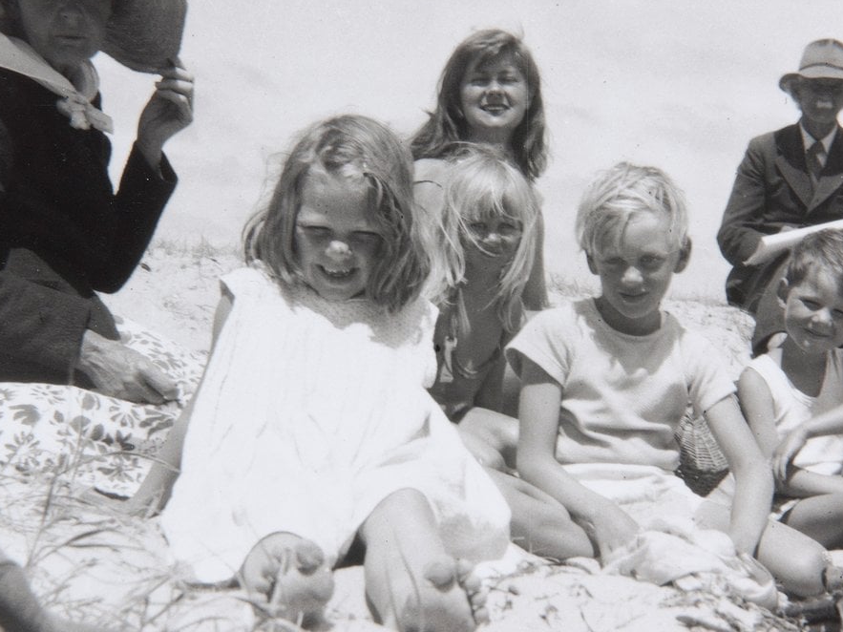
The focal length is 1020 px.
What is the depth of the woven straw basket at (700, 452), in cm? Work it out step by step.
Edge pixels: (681, 418), (718, 486)
Real size ≈ 28.1 cm
Apparent size = √((718 - 681)² + (486 - 418)²) = 77 px
Depth = focal length × real size / apparent size = 1020 × 28.1 / 77 = 372.2 cm
